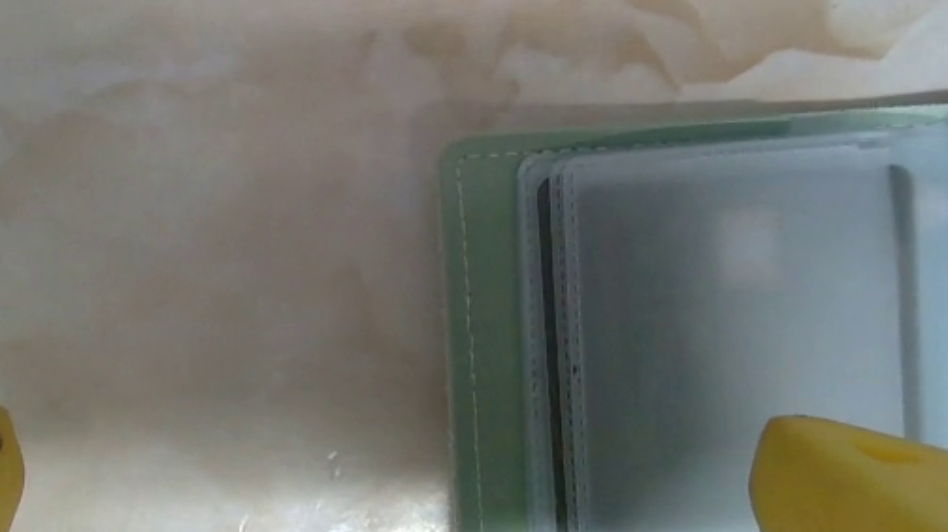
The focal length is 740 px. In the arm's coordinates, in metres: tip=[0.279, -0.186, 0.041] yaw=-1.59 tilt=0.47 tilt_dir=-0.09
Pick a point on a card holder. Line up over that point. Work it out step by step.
Card holder: at (475, 361)
Where the gripper would land: (378, 385)
Gap right in the picture ≈ 0.015 m
Gap up in the picture ≈ 0.005 m
Picture right, in the arm's axes = (cos(yaw), sin(yaw)) = (cos(-1.59), sin(-1.59)) = (-0.019, -1.000)
Picture up, in the arm's axes = (-sin(yaw), cos(yaw)) = (1.000, -0.019)
Move = gap right × picture right + gap up × picture up = 0.015 × (-0.019, -1.000) + 0.005 × (1.000, -0.019) = (0.005, -0.015) m
New position = tip + move = (0.279, -0.186) + (0.005, -0.015) = (0.284, -0.201) m
Length of the move = √(0.005² + (-0.015)²) = 0.016 m
Lined up already (within 0.02 m)? 0.016 < 0.02, so yes
